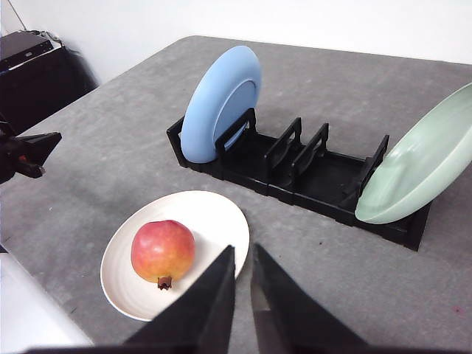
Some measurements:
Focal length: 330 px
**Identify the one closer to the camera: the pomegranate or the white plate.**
The pomegranate is closest.

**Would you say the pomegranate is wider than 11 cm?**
nope

